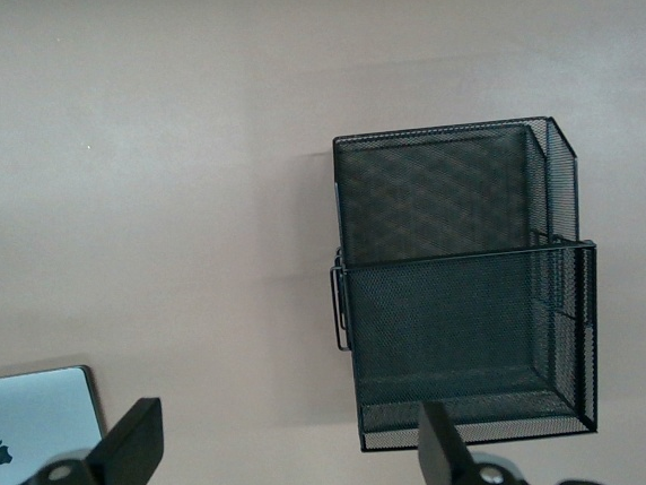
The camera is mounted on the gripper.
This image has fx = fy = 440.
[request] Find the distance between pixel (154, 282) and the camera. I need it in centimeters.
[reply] The depth is 59.0 cm.
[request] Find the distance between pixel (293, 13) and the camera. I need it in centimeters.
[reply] The depth is 54.0 cm.
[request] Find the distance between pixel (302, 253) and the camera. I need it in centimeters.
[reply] The depth is 57.9 cm.
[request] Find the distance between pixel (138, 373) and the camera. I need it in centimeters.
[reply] The depth is 60.9 cm.
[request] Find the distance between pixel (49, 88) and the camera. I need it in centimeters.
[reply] The depth is 56.0 cm.
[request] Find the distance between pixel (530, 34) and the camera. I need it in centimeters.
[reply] The depth is 53.6 cm.
